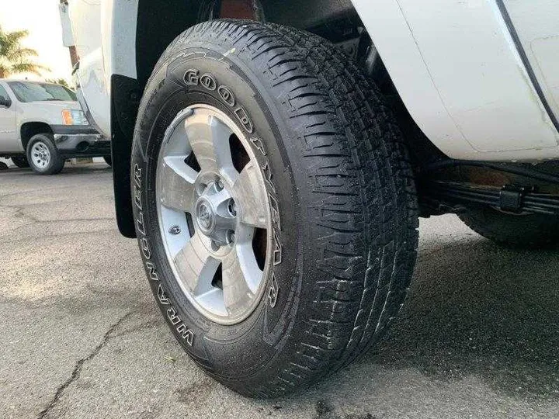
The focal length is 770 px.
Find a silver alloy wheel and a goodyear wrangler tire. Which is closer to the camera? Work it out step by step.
Silver alloy wheel: pixel (213, 214), depth ≈ 162.5 cm
Goodyear wrangler tire: pixel (272, 203), depth ≈ 142.0 cm
Compare the depths: 142.0 < 162.5
Closer: goodyear wrangler tire
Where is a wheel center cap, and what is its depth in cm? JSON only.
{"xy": [205, 216], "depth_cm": 165.1}
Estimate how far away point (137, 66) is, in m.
1.83
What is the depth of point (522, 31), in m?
1.14
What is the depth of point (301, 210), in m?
1.36
